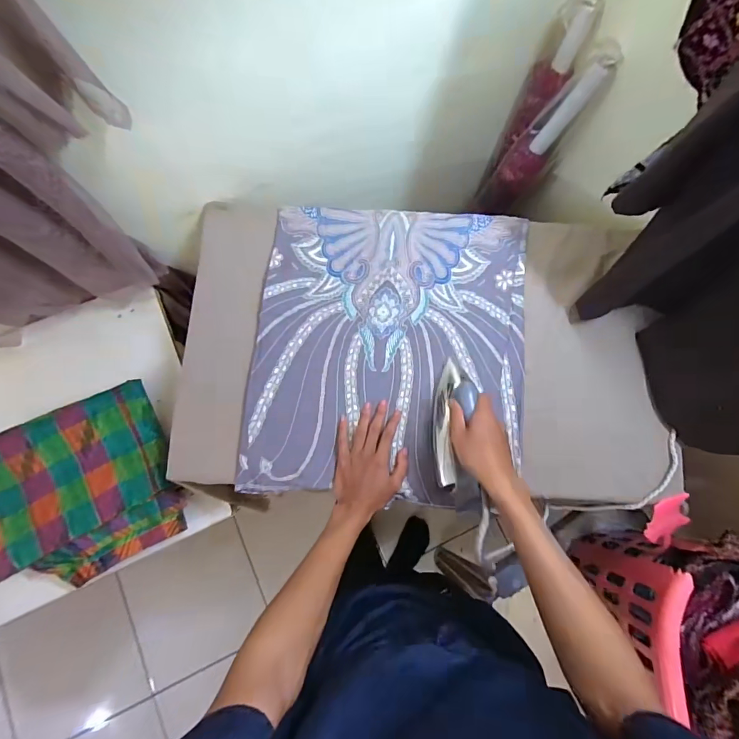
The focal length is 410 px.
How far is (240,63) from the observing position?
0.597m

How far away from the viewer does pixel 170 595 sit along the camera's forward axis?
1366 mm

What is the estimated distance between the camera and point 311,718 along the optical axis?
0.338 meters

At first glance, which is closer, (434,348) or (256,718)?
(256,718)

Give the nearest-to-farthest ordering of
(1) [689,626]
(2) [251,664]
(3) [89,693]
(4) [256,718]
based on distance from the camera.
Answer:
(4) [256,718] → (2) [251,664] → (1) [689,626] → (3) [89,693]

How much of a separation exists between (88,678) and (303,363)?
1.716 meters

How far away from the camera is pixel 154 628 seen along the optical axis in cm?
132.9

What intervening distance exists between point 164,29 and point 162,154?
141 millimetres

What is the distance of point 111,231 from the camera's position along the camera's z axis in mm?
675

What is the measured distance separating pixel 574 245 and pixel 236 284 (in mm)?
593

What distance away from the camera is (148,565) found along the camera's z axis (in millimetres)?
1338

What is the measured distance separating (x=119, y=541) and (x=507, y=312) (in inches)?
28.84

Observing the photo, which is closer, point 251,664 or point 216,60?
point 251,664

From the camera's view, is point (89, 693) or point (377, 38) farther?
point (89, 693)

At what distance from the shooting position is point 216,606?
1.431 metres

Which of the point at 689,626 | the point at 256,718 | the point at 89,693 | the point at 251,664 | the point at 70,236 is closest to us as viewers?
the point at 256,718

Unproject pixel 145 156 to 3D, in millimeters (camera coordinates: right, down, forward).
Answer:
(-296, -284, 581)

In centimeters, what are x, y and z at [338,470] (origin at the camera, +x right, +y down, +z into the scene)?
(-4.2, 15.0, 60.6)

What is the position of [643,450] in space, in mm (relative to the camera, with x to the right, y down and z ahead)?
(453, 134, 641)

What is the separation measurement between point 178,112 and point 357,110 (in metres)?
0.303

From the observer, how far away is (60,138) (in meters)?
0.517

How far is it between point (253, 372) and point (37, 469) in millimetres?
401

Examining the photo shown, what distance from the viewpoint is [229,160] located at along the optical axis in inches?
26.58
